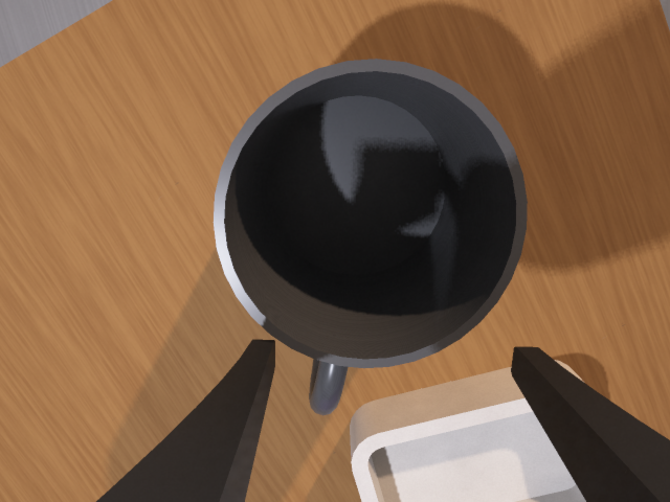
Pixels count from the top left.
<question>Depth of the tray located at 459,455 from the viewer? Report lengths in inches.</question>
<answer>10.0 in</answer>
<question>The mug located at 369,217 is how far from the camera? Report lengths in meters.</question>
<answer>0.224 m</answer>
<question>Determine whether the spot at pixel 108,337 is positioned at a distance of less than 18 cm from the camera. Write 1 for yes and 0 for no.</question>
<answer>0</answer>
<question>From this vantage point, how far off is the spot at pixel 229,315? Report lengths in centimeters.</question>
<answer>23.9 cm</answer>
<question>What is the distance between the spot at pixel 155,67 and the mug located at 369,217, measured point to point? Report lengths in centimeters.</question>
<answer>11.5 cm</answer>
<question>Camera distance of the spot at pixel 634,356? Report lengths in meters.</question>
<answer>0.245 m</answer>
